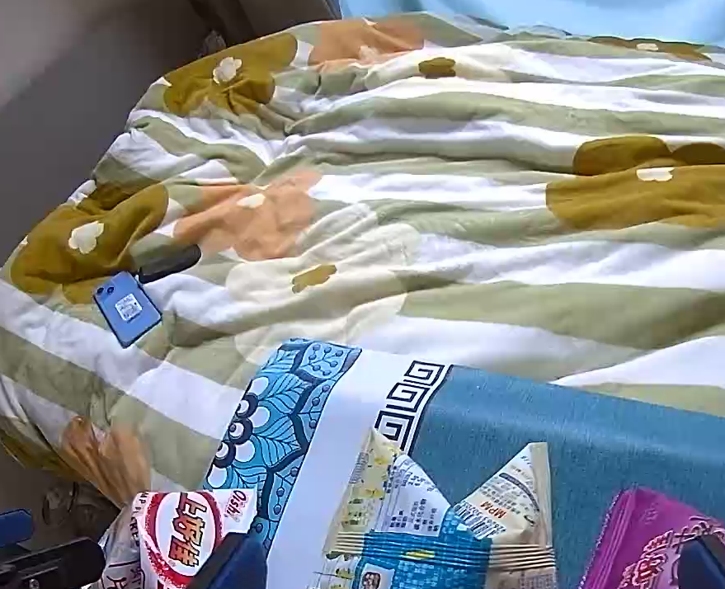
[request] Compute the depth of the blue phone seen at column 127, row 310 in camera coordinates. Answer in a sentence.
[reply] That's 73 cm.
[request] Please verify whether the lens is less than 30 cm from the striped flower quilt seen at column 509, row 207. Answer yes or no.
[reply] No.
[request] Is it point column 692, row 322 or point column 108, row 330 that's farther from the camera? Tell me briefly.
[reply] Looks like point column 108, row 330.
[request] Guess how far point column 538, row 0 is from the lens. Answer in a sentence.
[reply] The depth is 107 cm.
